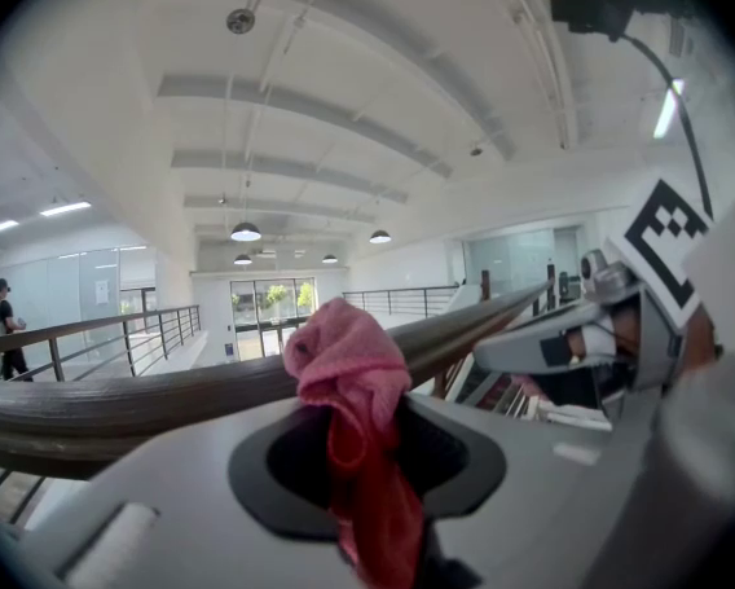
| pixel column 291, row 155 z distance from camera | 3.05 m |
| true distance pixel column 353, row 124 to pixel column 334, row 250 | 4.97 m |
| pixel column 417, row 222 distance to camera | 5.16 m |
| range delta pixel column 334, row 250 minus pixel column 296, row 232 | 1.17 m |
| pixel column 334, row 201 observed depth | 5.01 m |
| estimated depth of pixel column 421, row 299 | 5.48 m |
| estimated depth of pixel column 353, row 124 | 2.44 m |
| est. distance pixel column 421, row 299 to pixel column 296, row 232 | 4.52 m |
